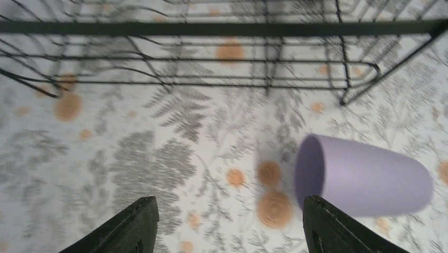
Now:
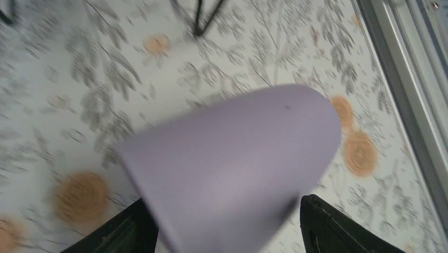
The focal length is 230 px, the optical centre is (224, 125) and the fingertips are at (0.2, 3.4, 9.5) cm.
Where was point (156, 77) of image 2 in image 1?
[314, 124]
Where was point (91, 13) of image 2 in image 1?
[288, 89]
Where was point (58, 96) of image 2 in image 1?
[268, 125]
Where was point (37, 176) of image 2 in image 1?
[253, 157]
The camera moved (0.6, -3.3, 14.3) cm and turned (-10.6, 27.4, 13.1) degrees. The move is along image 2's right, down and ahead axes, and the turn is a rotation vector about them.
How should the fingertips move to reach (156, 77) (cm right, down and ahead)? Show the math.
Same point in image 1: (314, 124)
Lens distortion: small
Without the rotation = (314, 124) rotated by (10.6, -27.4, -13.1) degrees = (194, 75)
Parallax in x = 194 - 156 = 38 px
Pixels from centre = 194 - 224 = -30 px
Depth = (focal length · move right - pixels from centre · move ahead) / parallax = (230 · 0.6 - (-30) · 14.3) / 38 = (138 - (-429)) / 38 = 567 / 38 = 14.9 cm
Right of the camera = (x - centre x) · depth / focal length = (156 - 224) · 14.9 / 230 = -4.4 cm
Down from the camera = (y - centre y) · depth / focal length = (77 - 125) · 14.9 / 230 = -3.1 cm
Offset = (right, down, depth) - fingertips = (-4.4, -3.1, 14.9) - (0.2, 3.4, 9.5) = (-4.6, -6.5, 5.4) cm
Would closing now pinch that exact spot? no
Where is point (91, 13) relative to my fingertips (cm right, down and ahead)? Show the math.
Same point in image 1: (288, 89)
Lens distortion: small
Without the rotation = (288, 89) rotated by (10.6, -27.4, -13.1) degrees = (161, 42)
Parallax in x = 161 - 91 = 70 px
Pixels from centre = 161 - 224 = -63 px
Depth = (focal length · move right - pixels from centre · move ahead) / parallax = (230 · 0.6 - (-63) · 14.3) / 70 = (138 - (-900.9)) / 70 = 1038.9 / 70 = 14.8 cm
Right of the camera ≈ -8.7 cm
Down from the camera ≈ -7.4 cm
Offset = (right, down, depth) - fingertips = (-8.7, -7.4, 14.8) - (0.2, 3.4, 9.5) = (-8.9, -10.8, 5.3) cm
Would closing now pinch that exact spot? no
